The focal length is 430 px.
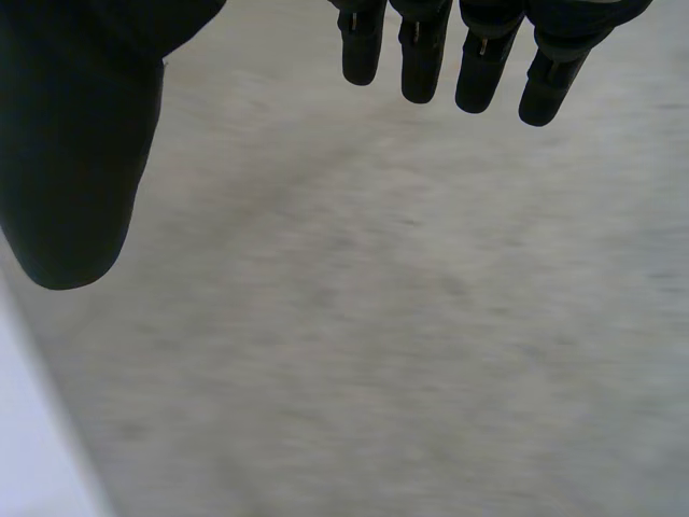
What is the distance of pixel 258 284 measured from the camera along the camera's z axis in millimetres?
633

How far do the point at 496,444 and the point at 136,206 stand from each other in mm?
638

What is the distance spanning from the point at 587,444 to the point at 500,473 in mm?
130

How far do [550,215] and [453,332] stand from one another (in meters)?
0.25

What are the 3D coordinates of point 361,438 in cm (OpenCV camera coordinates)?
(2.8, 25.1, 57.7)

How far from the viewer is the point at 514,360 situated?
2.000 feet

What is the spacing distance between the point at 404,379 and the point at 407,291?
0.13m

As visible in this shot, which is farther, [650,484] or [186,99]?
[186,99]

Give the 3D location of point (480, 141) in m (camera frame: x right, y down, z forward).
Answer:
(0.234, -0.189, 0.707)

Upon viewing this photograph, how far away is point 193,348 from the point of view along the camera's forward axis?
0.61 m

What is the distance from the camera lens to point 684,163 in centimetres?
70.3

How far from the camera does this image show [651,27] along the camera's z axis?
0.78m

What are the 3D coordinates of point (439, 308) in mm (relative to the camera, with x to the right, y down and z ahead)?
(146, 79, 628)

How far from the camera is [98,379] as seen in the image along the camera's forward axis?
0.59 metres

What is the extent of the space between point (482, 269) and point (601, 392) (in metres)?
0.24

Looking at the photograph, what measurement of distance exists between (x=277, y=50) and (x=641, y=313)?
733mm

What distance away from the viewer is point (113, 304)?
2.037 feet

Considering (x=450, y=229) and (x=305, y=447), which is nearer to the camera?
(x=305, y=447)

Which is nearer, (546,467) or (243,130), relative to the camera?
(546,467)

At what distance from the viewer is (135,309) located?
619 mm

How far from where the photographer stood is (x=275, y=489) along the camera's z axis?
557 millimetres
